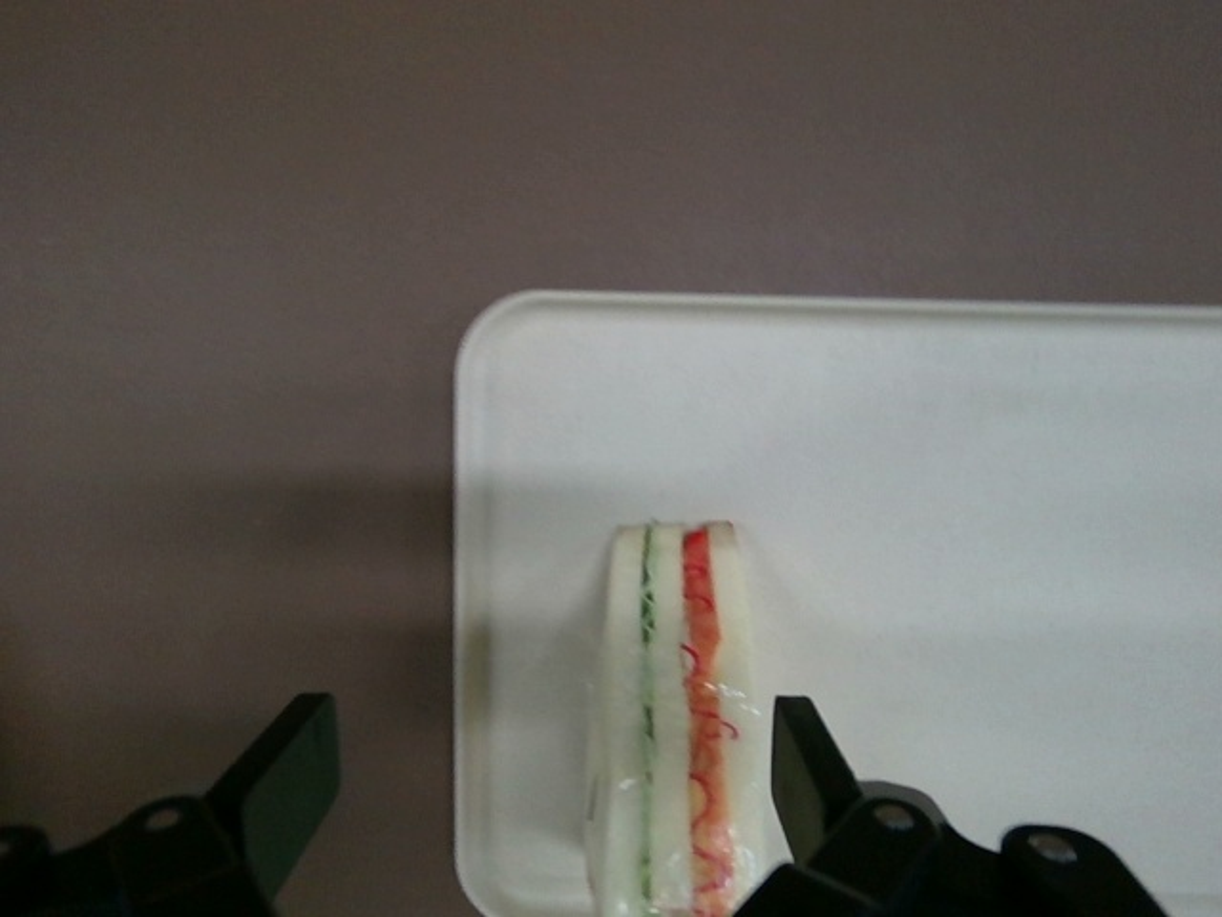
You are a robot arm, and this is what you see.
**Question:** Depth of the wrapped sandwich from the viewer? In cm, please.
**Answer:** 22.9

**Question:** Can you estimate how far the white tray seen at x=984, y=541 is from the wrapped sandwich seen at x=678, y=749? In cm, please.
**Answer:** 16.3

